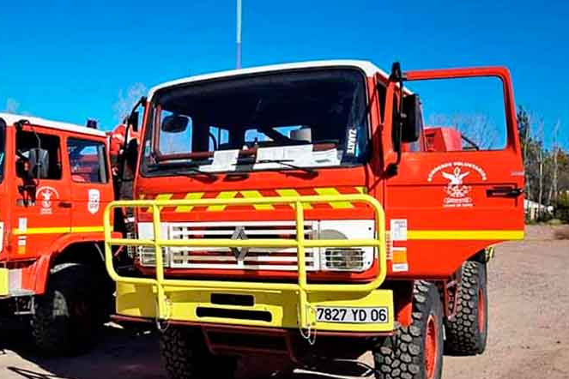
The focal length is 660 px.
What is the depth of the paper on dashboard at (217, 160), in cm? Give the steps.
Opposite edges: (198, 167), (236, 165)
Physical size ≈ 28.4 cm
Size in pixels = √((236 - 198)² + (167 - 165)²) = 38 px
Distance from the camera = focal length × physical size / size in pixels = 660 × 28.4 / 38 = 493.3 cm
